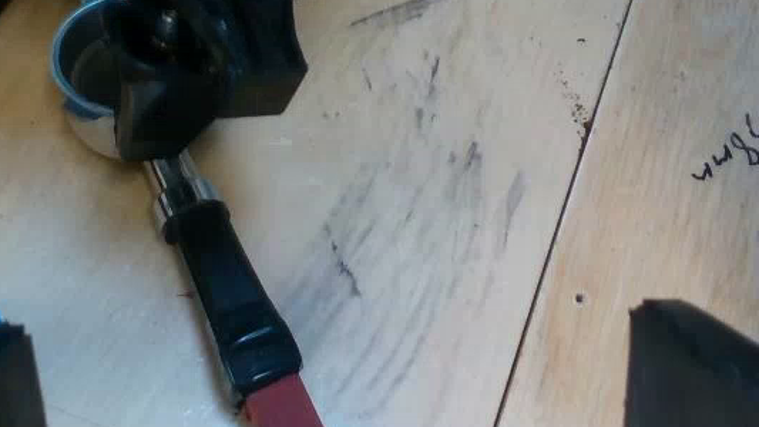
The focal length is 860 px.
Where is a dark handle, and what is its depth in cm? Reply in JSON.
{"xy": [257, 348], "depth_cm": 28.5}
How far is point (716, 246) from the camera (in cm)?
36.4
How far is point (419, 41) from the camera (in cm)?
39.3
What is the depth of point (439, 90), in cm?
38.2
